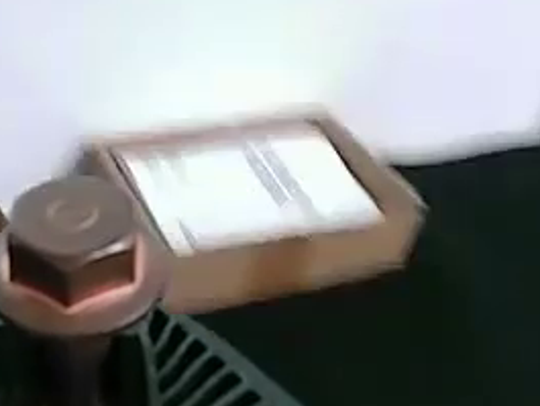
Between the point at column 241, row 137 and the point at column 461, row 139, the greater distance from the camera belongs to the point at column 461, row 139.
The point at column 164, row 82 has a depth from the camera of 0.61 m.
The z-distance from the camera to the point at column 208, row 19 is 0.60 m.
As the crow flies, the point at column 365, row 156 to the point at column 241, row 137 is 0.09 m.
In this image, the depth of the point at column 339, row 190 is roughly 0.64 m.
A straight line from the point at column 17, row 39 to the point at column 339, row 190 would be 0.24 m long.
The estimated distance from the point at column 208, row 19 to the point at column 164, row 82 is 0.05 m.
Out of the point at column 365, row 156 and the point at column 17, row 39, the one further from the camera is the point at column 365, row 156.
